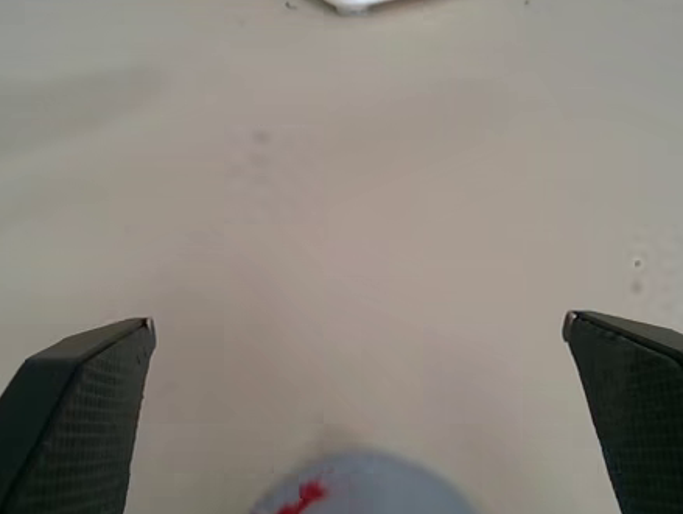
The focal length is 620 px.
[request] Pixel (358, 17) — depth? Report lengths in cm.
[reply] 37.9 cm, roughly.
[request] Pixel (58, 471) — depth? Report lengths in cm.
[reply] 6.3 cm, roughly.
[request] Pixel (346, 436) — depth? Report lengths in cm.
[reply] 15.4 cm, roughly.
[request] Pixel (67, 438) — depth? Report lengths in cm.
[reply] 6.6 cm, roughly.
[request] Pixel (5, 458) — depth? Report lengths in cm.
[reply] 5.9 cm, roughly.
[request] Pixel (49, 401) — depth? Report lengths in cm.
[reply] 6.6 cm, roughly.
